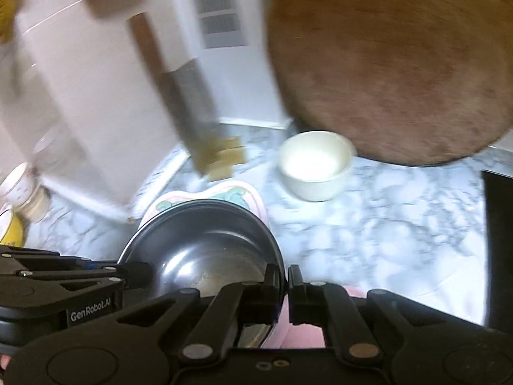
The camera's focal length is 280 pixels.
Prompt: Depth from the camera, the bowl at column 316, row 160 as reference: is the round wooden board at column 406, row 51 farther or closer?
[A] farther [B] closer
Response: [B]

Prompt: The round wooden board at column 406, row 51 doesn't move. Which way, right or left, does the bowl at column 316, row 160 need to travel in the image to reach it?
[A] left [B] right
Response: [B]

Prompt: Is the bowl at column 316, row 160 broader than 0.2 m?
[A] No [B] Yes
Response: [A]

